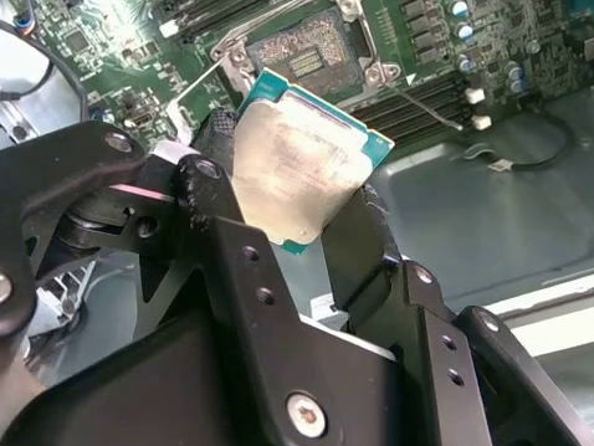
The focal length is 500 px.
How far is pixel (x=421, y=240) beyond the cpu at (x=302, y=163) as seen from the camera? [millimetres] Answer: 145 mm
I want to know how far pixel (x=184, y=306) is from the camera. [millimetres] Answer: 92 mm
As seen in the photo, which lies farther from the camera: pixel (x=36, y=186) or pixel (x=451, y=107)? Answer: pixel (x=451, y=107)
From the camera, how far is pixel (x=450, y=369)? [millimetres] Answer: 90 mm
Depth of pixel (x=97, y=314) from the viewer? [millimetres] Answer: 356 mm
